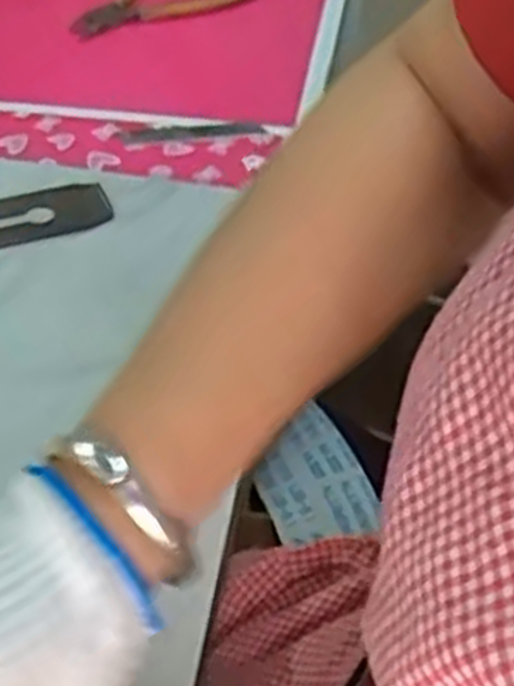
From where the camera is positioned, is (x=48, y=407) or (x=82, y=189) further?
(x=82, y=189)

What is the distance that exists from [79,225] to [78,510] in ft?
1.077

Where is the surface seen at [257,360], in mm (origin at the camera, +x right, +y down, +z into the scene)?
(0, 6, 326)

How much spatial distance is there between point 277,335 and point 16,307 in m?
0.266

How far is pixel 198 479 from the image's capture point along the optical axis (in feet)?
1.009

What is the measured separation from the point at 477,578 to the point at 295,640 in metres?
0.280

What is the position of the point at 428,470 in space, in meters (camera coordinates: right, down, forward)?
(0.041, 0.031, 0.255)

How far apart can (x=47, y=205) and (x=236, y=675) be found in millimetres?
298

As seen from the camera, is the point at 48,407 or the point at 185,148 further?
the point at 185,148

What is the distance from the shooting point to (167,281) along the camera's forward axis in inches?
23.07

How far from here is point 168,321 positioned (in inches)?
13.16

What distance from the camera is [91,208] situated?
610 millimetres

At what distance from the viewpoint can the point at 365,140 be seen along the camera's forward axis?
0.349 m

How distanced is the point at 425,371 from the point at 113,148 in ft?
1.456

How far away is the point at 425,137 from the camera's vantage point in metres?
0.352

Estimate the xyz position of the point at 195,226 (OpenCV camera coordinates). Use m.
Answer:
(-0.038, -0.070, 0.611)

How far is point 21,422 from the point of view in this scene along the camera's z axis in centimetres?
49.8

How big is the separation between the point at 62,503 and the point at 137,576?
3.1 cm

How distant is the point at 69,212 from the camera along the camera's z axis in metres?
0.606

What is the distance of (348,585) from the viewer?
47.1 cm
